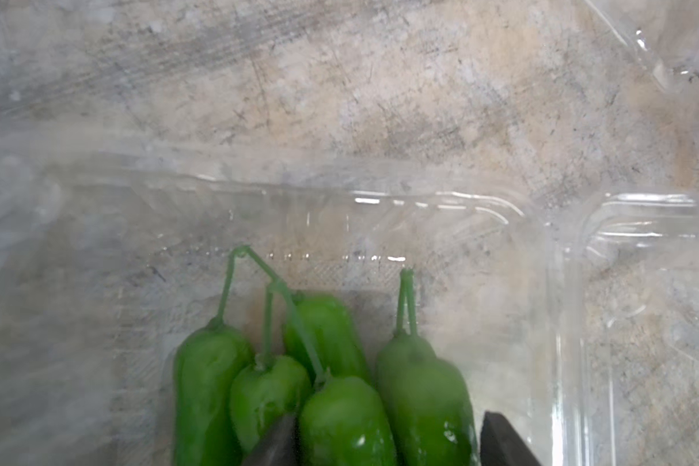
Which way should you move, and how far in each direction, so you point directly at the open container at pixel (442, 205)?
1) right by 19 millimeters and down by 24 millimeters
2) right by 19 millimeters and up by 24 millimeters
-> 2
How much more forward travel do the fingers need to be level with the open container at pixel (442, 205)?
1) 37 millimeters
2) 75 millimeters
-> 2
